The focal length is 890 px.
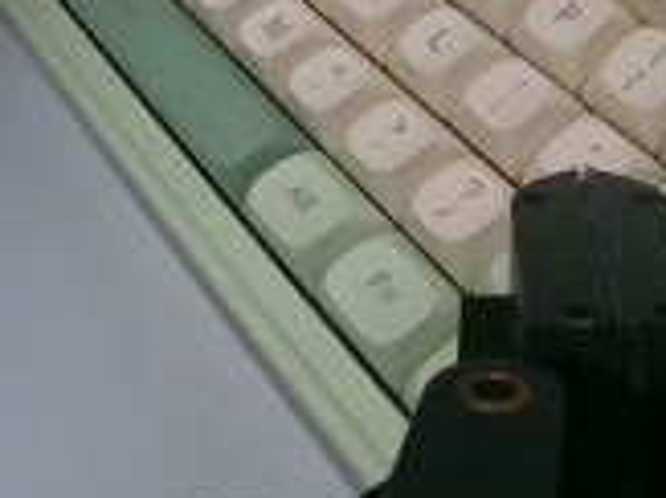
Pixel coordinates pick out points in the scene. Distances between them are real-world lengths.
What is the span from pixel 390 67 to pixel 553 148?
40 mm

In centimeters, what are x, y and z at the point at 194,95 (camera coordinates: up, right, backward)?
(2.9, -2.5, -17.4)

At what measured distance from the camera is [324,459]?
0.527 feet

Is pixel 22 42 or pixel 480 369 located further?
pixel 22 42

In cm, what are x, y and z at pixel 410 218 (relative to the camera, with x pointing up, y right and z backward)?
(0.5, 1.3, -14.5)

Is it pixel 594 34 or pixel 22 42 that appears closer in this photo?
pixel 594 34

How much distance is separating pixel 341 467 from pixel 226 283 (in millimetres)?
37

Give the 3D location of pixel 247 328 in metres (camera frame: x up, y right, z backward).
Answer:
(-0.013, -0.013, -0.155)

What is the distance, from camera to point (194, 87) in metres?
0.175

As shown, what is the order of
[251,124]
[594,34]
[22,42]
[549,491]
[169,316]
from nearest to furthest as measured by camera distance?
[549,491], [594,34], [251,124], [169,316], [22,42]

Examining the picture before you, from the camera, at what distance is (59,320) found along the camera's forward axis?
196 mm

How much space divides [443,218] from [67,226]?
0.100m

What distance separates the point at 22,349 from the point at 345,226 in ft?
0.271

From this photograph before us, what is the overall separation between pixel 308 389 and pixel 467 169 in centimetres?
4.3

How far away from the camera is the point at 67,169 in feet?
0.710

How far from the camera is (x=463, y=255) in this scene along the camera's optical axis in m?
0.137

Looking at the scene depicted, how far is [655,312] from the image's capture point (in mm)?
72

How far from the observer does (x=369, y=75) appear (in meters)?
0.161

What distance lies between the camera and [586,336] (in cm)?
7.2

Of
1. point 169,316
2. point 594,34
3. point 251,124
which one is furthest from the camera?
point 169,316

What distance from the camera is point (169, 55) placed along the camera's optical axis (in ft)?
0.596
